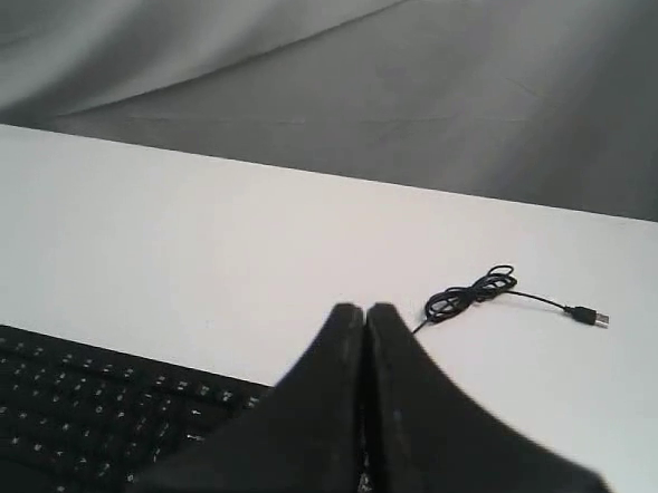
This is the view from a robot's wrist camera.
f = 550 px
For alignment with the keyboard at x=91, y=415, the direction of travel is left.
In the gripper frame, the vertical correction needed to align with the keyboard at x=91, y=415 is 21.0 centimeters down.
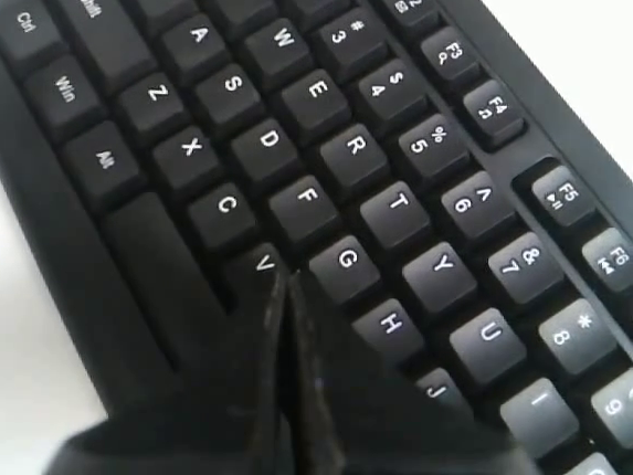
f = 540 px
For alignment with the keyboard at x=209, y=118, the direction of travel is left.
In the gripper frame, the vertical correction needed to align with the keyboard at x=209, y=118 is 3.9 centimeters up.
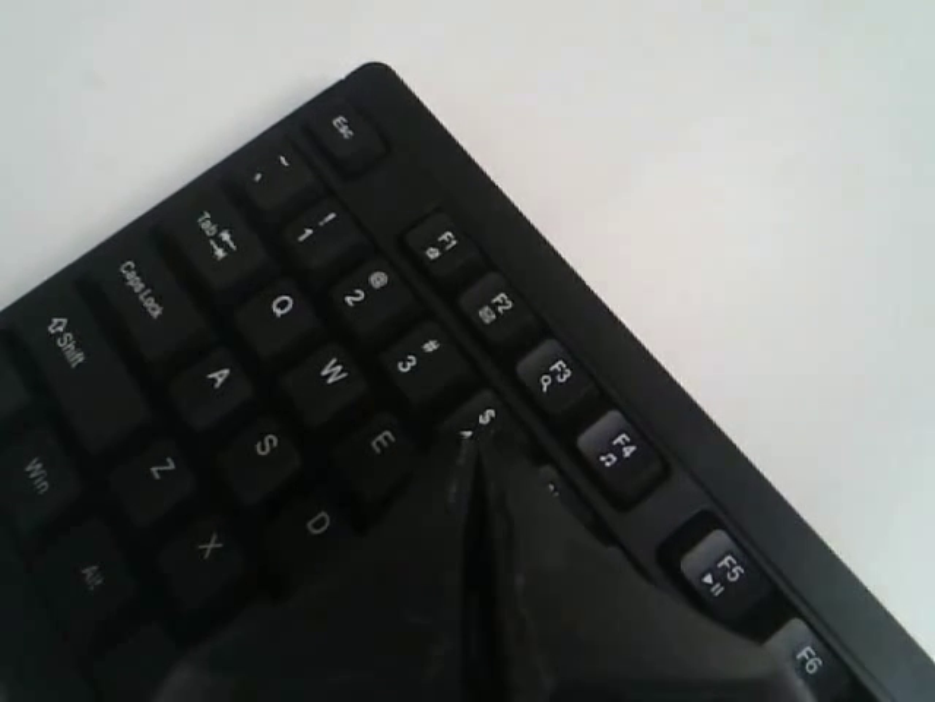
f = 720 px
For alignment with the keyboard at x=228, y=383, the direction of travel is left.
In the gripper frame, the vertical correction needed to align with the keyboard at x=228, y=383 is 0.8 centimeters up.
